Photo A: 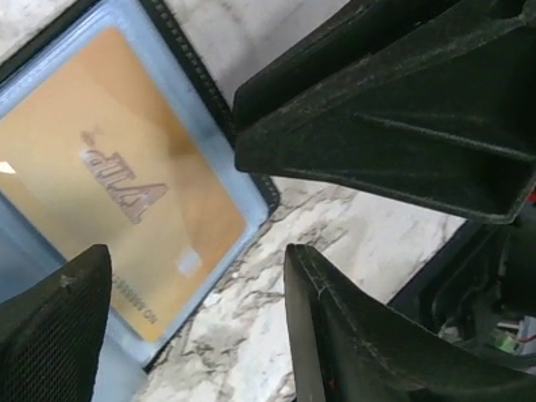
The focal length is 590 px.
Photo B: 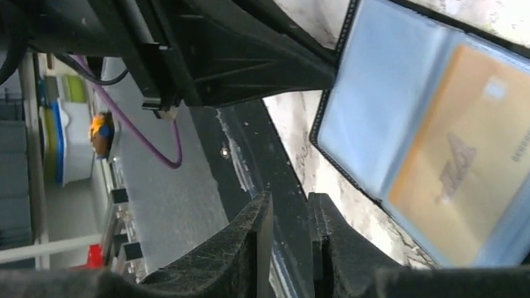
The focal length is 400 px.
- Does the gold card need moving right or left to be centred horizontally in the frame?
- Left.
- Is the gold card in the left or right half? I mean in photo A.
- Left.
